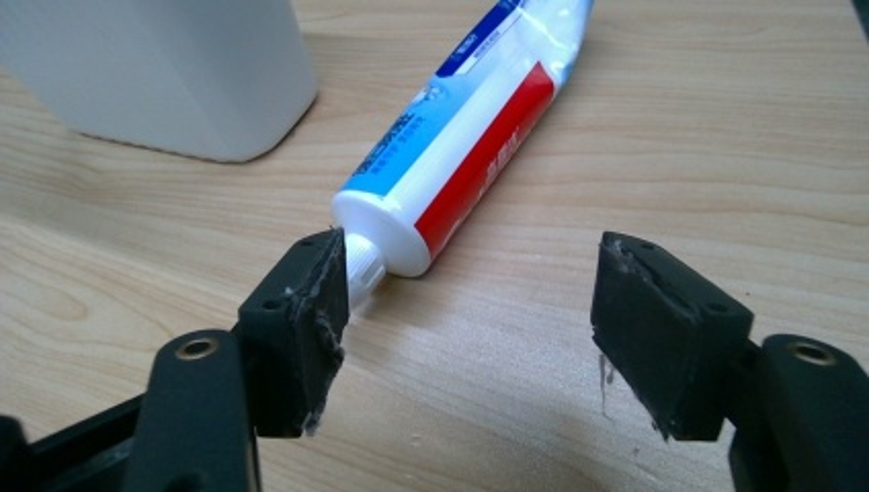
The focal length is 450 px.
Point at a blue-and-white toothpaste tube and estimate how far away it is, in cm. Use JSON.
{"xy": [415, 189], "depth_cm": 13.6}
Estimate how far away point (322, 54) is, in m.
0.26
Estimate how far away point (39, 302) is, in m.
0.17
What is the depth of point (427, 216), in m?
0.14
